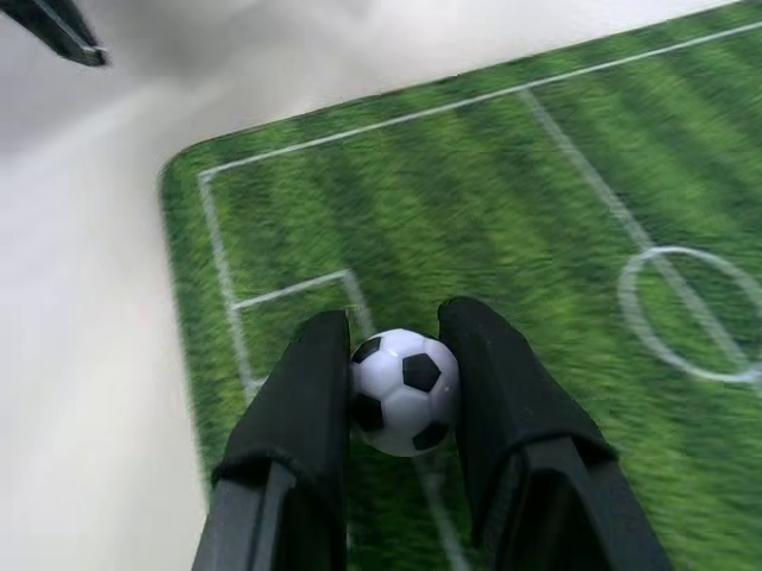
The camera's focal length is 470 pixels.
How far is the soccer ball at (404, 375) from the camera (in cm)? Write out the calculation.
True size ≈ 2.2 cm
Edge pixels: (404, 330), (404, 456)
Apparent size = 456 - 330 = 126 px
Distance from the camera = focal length × true size / apparent size = 470 × 2.2 / 126 = 8.2 cm
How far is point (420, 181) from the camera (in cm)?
14.1
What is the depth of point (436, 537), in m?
0.09
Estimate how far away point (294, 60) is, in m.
0.18
